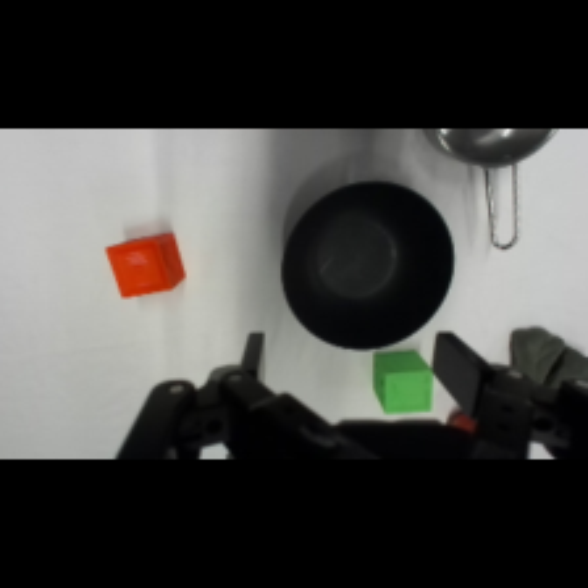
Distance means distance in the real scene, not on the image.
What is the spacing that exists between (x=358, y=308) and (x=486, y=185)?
0.19 metres

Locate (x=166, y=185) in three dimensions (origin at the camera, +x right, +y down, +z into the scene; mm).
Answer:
(-143, -126, 354)

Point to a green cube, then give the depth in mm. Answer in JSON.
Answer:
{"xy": [402, 381], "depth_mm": 374}

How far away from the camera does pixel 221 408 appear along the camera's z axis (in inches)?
3.97

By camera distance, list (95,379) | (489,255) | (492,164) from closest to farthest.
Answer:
(492,164)
(489,255)
(95,379)

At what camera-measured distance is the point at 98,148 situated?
341mm

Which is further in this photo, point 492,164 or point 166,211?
point 166,211

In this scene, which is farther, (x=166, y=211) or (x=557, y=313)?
(x=557, y=313)

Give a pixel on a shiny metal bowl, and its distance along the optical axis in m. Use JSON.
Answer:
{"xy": [489, 143], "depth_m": 0.334}

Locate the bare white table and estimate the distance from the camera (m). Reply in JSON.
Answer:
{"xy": [80, 355], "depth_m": 0.413}

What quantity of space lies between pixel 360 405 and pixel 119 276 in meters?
0.34

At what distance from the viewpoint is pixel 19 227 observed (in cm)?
36.4

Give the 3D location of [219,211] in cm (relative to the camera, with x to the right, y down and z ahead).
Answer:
(-8.7, -9.9, 36.3)

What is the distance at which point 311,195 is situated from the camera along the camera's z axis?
359 millimetres

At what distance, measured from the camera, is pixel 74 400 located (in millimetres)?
431

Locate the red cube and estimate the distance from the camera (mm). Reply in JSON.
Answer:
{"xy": [145, 263], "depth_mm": 328}

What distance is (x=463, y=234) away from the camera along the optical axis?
375 millimetres

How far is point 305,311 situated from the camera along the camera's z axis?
0.35m

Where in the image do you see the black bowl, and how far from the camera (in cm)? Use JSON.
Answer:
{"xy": [368, 263], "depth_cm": 37.9}

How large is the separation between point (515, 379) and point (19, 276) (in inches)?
19.38

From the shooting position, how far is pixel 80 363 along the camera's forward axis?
416 mm

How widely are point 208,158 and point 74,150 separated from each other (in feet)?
0.47
